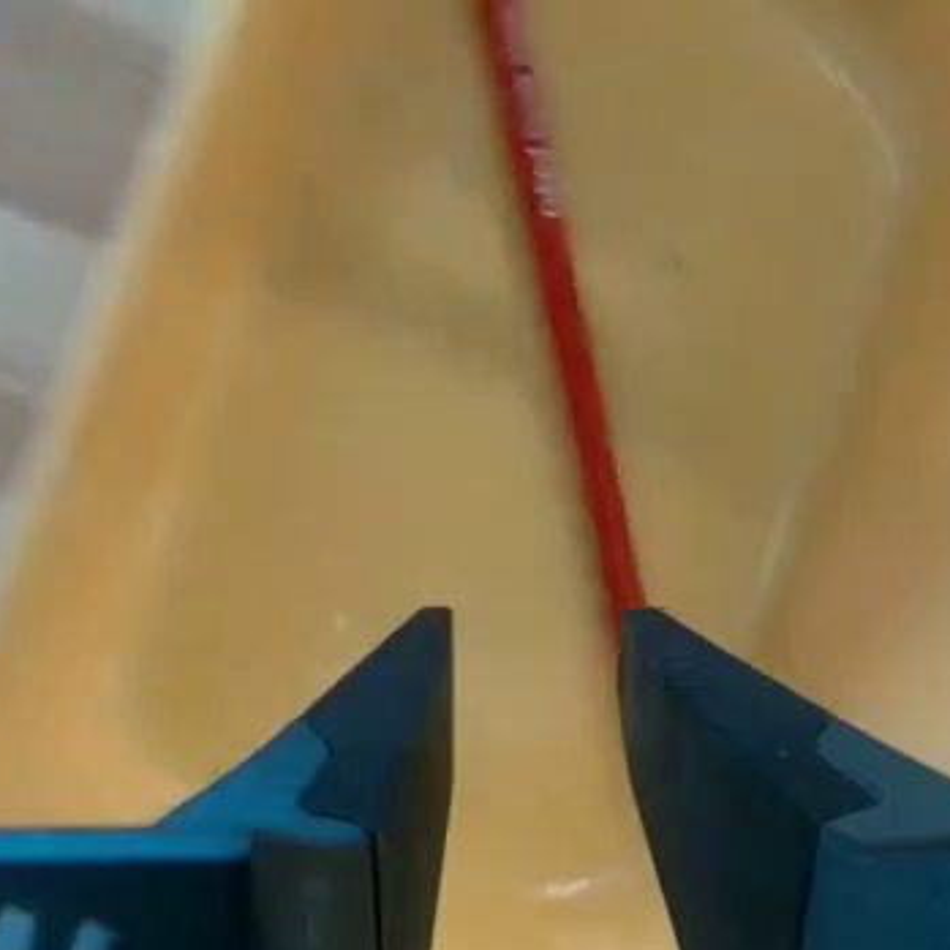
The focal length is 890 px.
### Would the small yellow-orange bin at (311, 355) remain out ahead of the end effector after it moves 10 cm forward? True or false?
false

### Based on the wrist camera, what up or down move of the end effector aligns it with the thin red pencil at (562, 355)? [cm]
From the hand camera's perspective, the thin red pencil at (562, 355) is offset from the gripper centerline by 2.1 cm up.

### Please give the horizontal and the vertical move that line up the jaws with the small yellow-orange bin at (311, 355). [cm]
You point straight at the small yellow-orange bin at (311, 355) after moving 3.8 cm left and 2.3 cm up.

### How far must I translate sideways so my jaws align with the thin red pencil at (562, 355)? [cm]
For the fingers to line up with the thin red pencil at (562, 355), the hand should shift 0.8 cm right.

### How far in the gripper's pointing direction does the thin red pencil at (562, 355) lie beyond the fingertips? [cm]
The gripper's remaining advance to be level with the thin red pencil at (562, 355) is 7.2 cm.

